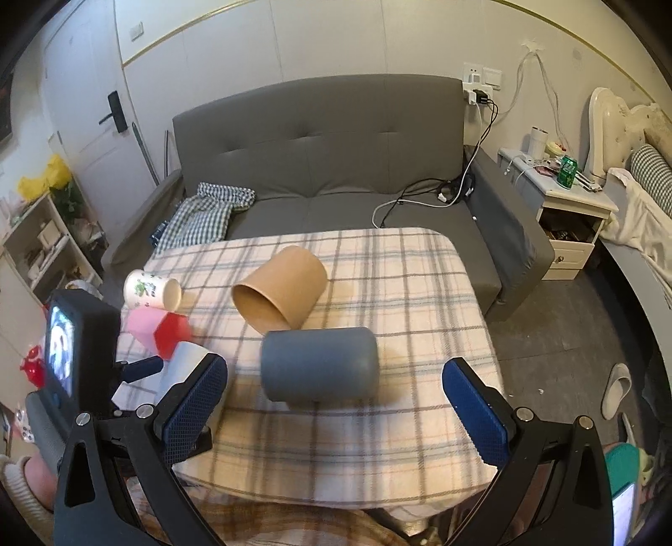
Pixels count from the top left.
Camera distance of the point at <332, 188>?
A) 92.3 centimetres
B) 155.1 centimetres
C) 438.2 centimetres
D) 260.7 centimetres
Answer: A
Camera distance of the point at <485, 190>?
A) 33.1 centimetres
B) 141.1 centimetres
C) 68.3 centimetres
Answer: C
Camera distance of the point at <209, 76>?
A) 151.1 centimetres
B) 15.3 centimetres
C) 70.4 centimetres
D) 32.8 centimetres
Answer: C
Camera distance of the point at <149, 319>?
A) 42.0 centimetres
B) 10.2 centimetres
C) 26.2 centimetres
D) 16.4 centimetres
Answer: C
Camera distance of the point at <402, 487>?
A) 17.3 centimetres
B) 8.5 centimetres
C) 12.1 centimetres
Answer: A
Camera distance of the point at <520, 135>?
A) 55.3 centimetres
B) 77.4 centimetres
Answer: B
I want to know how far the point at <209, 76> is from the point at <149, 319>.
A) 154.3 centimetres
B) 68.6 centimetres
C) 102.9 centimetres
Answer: C
